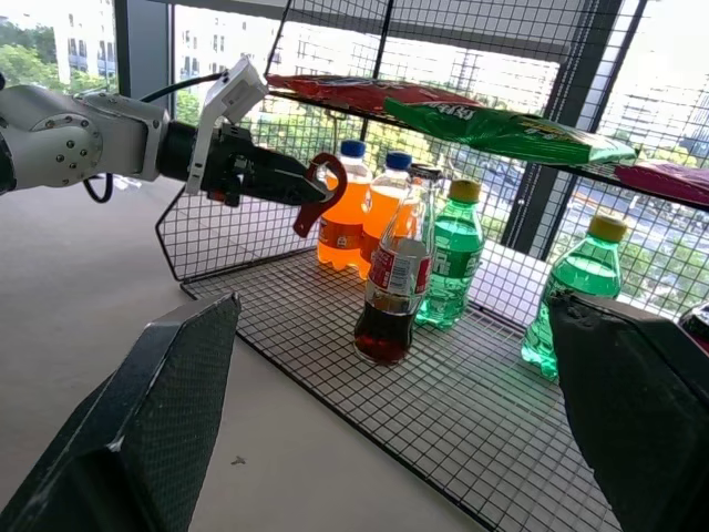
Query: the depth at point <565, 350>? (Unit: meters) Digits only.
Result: 0.089
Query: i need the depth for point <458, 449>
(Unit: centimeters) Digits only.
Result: 31.7
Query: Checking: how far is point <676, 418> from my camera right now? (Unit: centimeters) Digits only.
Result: 6.1
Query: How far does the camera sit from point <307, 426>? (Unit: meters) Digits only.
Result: 0.315
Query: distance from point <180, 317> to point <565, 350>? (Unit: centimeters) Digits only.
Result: 7.6
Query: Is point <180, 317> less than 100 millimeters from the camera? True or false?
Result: true
